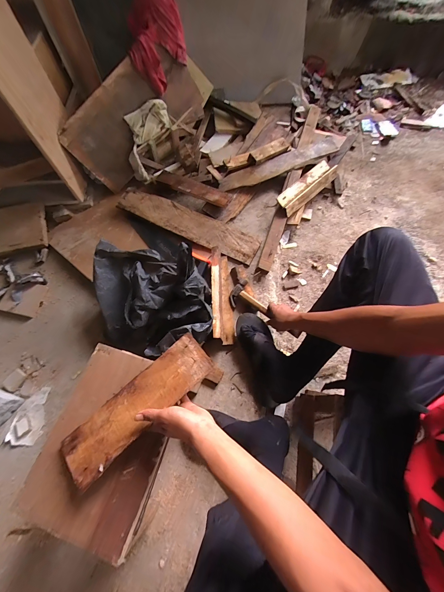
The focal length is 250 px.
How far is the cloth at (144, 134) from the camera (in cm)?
98.8
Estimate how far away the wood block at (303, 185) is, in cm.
96.7
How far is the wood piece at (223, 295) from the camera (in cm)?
79.5
